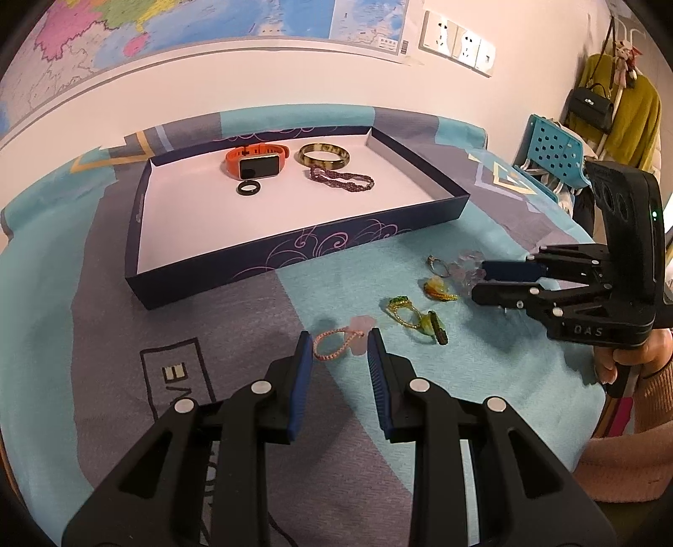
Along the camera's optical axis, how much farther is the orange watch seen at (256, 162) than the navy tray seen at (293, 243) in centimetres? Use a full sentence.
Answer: The distance from the camera to the orange watch seen at (256, 162) minus the distance to the navy tray seen at (293, 243) comes out to 6.7 cm.
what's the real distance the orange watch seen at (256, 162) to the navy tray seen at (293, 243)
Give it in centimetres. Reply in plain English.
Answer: Straight-line distance, the orange watch seen at (256, 162) to the navy tray seen at (293, 243): 12.4 cm.
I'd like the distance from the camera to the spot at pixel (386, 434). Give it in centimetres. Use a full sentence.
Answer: Relative to the camera, the spot at pixel (386, 434) sits at a depth of 6.8 cm.
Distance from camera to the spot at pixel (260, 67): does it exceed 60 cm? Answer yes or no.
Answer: no
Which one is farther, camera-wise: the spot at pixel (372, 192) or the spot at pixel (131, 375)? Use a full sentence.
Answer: Measured from the camera, the farther of the spot at pixel (372, 192) and the spot at pixel (131, 375) is the spot at pixel (372, 192).
